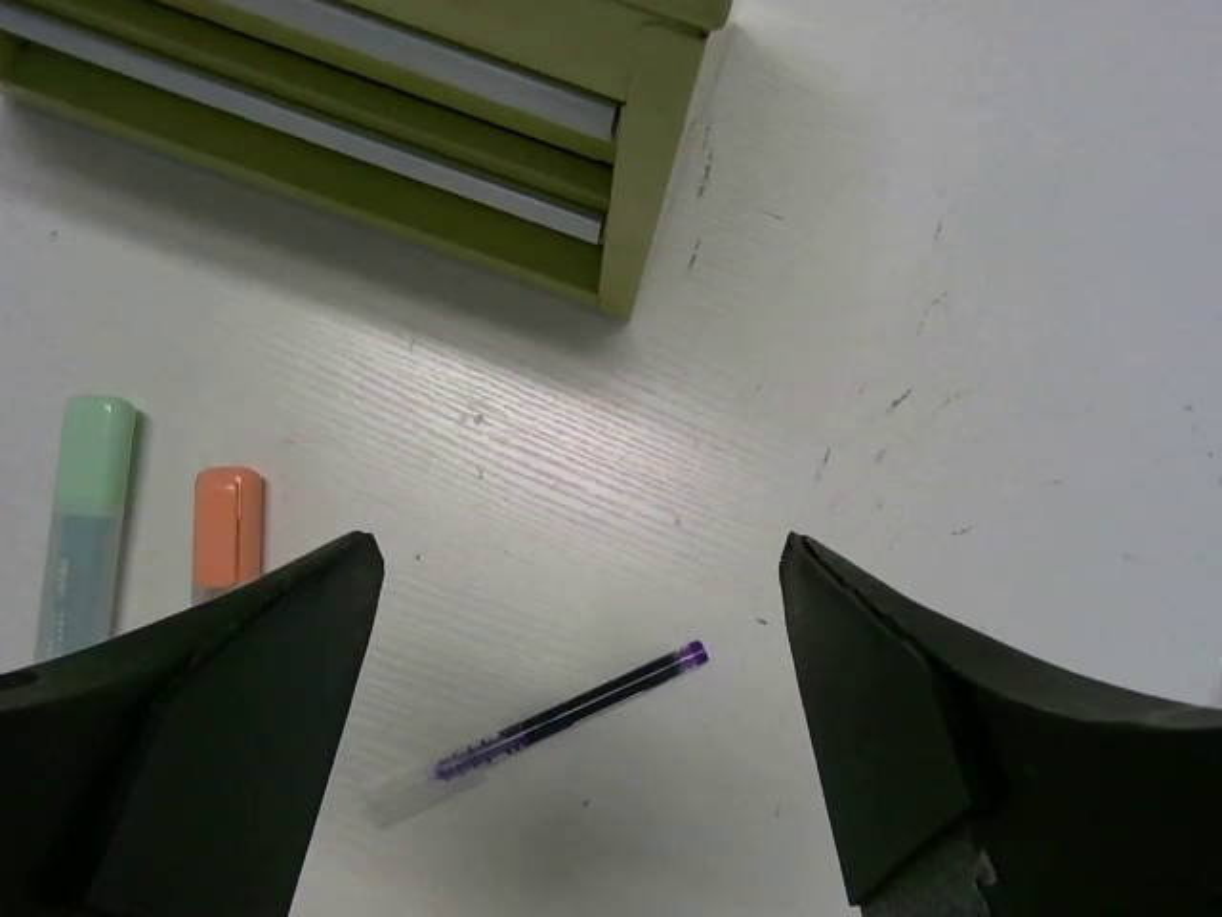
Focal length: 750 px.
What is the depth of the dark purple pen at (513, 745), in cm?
28.7
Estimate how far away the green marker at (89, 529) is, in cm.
26.1
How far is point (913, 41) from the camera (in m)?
0.338
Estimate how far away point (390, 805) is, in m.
0.283
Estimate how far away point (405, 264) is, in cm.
30.9
